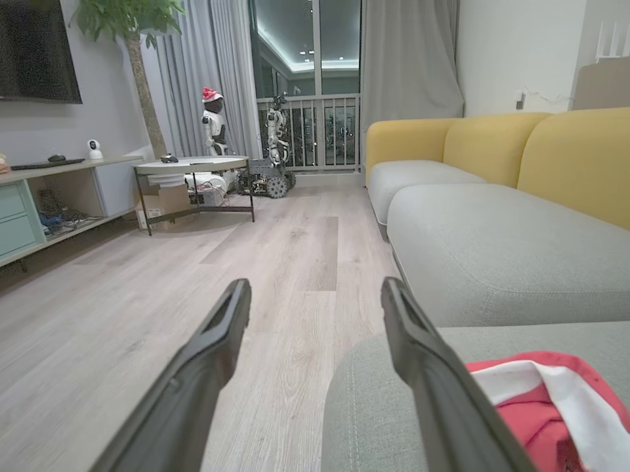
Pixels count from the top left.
Q: Along the viewing direction, how far away is the spot at (345, 326)?
A: From the lens, the spot at (345, 326) is about 3.6 ft away.
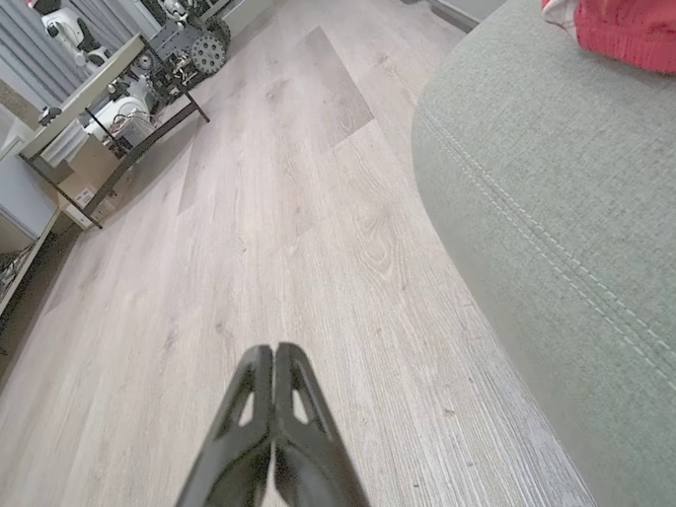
Q: Along the viewing direction, how far away is the side table at (119, 106)?
A: From the lens, the side table at (119, 106) is about 9.5 ft away.
